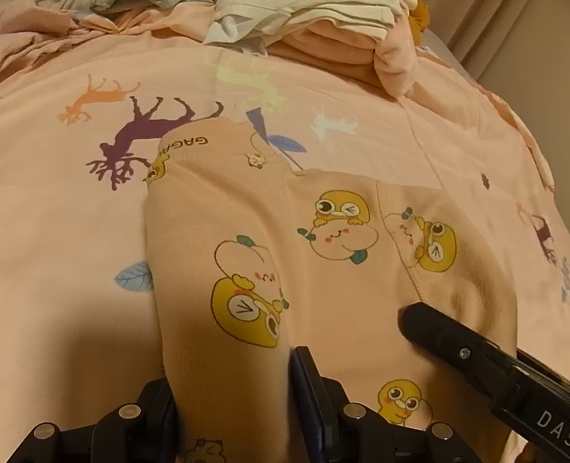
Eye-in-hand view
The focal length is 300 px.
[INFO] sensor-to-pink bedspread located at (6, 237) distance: 4 inches
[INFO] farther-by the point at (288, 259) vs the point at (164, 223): 1 inch
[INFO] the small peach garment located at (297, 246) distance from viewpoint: 6 inches
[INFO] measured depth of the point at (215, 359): 3 inches
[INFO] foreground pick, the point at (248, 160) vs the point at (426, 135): the point at (248, 160)
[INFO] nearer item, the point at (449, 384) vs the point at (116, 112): the point at (449, 384)
